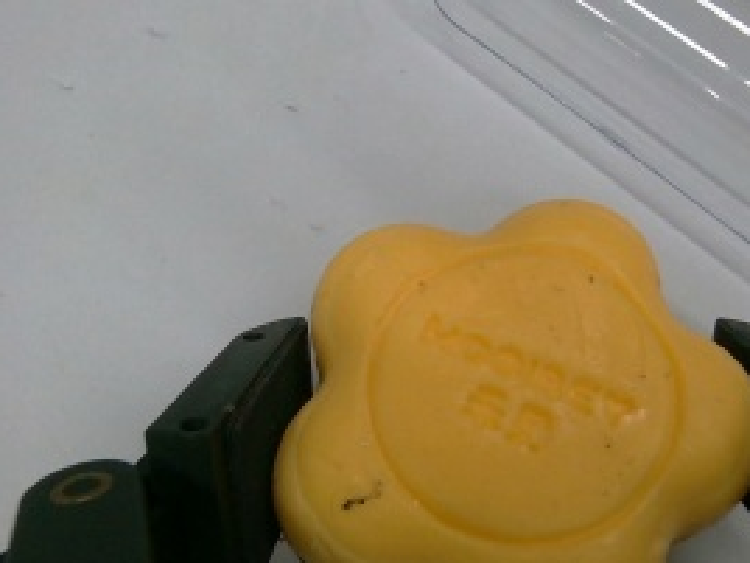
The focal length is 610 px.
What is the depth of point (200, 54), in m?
0.133
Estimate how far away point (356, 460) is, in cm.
7.3
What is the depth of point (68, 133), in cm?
12.4
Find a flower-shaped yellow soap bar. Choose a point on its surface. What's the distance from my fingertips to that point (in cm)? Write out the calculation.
Where the fingertips would meet: pixel (503, 371), depth ~ 11.2 cm
Flower-shaped yellow soap bar: pixel (524, 438), depth ~ 7.3 cm
Ahead = object depth - fingertip depth = 7.3 - 11.2 = -3.9 cm
Right of the fingertips ~ 0.0 cm
Down from the fingertips ~ 0.6 cm
Distance = sqrt(ahead**2 + right**2 + down**2) = sqrt((-3.9)**2 + 0.0**2 + 0.6**2) = 3.9 cm
